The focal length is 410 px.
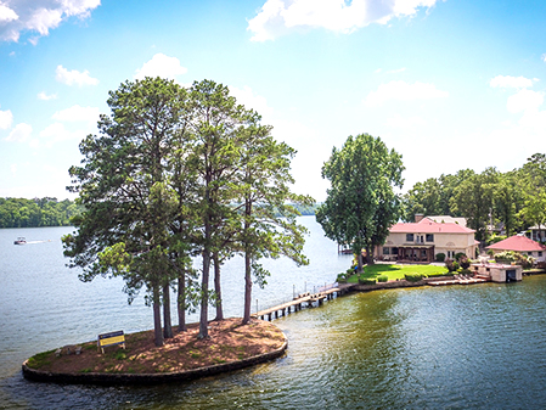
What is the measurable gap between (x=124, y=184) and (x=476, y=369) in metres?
25.0

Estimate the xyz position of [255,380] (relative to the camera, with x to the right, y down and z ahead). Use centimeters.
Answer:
(-101, 1051, 2477)

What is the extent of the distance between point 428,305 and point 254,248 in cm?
2290

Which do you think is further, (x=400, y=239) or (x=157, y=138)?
(x=400, y=239)

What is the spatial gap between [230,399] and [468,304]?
30.3m

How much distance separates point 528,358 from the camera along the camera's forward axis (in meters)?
27.0

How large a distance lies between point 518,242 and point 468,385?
4951 cm

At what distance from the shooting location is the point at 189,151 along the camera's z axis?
28393 millimetres

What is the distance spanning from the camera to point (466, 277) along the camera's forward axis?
55.9m

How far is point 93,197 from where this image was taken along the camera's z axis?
2651cm

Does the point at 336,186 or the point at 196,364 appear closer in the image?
the point at 196,364

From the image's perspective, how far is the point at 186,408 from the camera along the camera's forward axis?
21.3m

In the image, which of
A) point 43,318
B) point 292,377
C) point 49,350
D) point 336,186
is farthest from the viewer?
point 336,186

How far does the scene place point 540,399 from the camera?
2125 centimetres

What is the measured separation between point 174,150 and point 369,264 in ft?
152

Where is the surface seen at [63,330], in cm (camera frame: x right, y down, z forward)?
(-1955, 1172, 3914)

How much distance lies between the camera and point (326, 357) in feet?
93.3

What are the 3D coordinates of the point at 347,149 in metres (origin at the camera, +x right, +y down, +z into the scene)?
(11.20, -8.44, 61.80)

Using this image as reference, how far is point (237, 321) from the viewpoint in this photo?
3510 centimetres

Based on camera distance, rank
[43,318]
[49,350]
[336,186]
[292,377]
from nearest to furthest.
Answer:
[292,377] → [49,350] → [43,318] → [336,186]

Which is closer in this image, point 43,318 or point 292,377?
point 292,377

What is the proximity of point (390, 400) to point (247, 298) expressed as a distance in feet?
50.3

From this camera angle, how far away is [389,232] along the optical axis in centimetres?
6921
